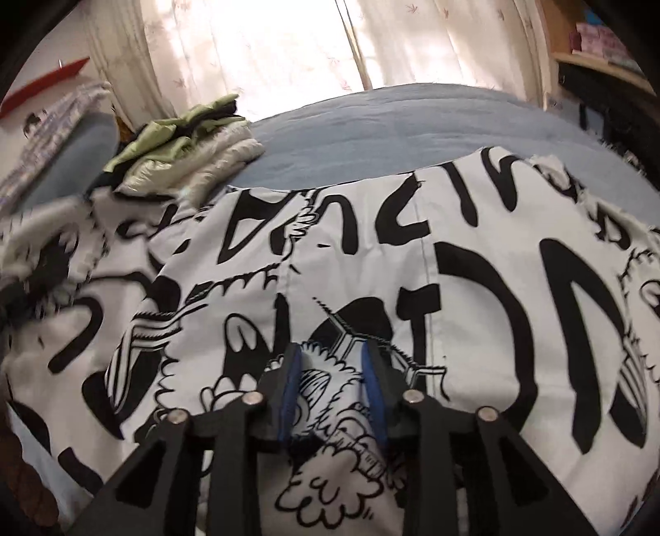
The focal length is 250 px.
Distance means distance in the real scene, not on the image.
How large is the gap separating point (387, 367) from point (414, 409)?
28 mm

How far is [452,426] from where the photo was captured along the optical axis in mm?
65

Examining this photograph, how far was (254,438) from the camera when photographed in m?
0.064

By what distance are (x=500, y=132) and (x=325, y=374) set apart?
458 millimetres

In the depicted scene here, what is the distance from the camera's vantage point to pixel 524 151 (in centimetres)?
24.7

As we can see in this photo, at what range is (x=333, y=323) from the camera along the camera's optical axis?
0.444 feet

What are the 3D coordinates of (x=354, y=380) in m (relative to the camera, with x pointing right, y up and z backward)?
(0.011, -0.045, -0.112)

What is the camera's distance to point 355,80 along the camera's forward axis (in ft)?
2.792

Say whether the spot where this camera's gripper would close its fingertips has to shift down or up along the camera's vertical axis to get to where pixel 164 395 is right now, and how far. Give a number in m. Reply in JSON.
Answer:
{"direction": "down", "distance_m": 0.035}

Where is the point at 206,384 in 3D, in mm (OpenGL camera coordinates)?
(-72, -59, -127)

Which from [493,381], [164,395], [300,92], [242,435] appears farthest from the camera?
[300,92]

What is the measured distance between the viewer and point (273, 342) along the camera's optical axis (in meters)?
0.139

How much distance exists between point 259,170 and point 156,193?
178mm

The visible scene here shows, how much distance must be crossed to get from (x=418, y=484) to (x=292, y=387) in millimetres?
61

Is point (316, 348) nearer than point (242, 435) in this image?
No

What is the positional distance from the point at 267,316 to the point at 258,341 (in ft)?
0.054

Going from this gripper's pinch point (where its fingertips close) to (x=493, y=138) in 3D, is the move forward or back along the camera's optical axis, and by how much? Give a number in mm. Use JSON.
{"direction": "forward", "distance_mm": 161}

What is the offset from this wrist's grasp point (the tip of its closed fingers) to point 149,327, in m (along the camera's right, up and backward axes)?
(-0.139, 0.003, -0.027)

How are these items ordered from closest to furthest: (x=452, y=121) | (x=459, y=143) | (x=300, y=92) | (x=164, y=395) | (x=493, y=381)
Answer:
(x=493, y=381), (x=164, y=395), (x=459, y=143), (x=452, y=121), (x=300, y=92)

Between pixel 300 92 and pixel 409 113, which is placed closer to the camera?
pixel 409 113

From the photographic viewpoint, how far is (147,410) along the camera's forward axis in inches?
4.64

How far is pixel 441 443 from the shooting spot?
0.181 feet

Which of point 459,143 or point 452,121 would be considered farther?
point 452,121

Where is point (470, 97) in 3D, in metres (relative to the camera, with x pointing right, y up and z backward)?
(0.401, 0.534, -0.501)

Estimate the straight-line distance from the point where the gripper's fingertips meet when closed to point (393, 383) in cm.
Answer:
4.7

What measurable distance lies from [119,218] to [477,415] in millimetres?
441

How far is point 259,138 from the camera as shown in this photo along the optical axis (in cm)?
59.2
